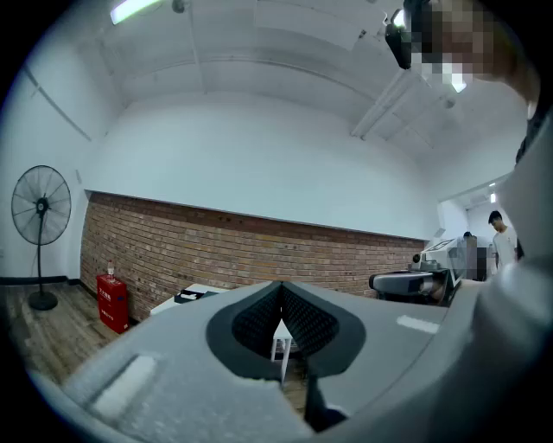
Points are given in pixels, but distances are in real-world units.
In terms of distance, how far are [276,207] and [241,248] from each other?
0.486 m

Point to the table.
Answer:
[166,306]

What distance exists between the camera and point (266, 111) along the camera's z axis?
1329mm

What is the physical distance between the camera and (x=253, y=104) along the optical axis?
132.7 cm

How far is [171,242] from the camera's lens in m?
1.030

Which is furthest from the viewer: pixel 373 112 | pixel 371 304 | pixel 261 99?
pixel 261 99

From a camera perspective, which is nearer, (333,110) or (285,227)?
(285,227)

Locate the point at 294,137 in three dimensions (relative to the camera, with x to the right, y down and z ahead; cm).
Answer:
(17.8, -91.2, 130.4)

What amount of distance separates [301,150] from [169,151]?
140.5cm

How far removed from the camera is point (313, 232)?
50.19 inches

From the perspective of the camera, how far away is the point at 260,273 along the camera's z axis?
1.118 metres

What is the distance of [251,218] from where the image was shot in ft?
3.953

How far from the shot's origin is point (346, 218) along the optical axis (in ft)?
3.988

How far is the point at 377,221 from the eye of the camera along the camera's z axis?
128.4cm

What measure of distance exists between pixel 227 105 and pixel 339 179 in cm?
164.0

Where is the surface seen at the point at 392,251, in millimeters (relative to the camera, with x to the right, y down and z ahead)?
(1558, 440, 1411)

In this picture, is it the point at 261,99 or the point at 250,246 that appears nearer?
the point at 250,246

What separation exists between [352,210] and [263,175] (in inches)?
37.99
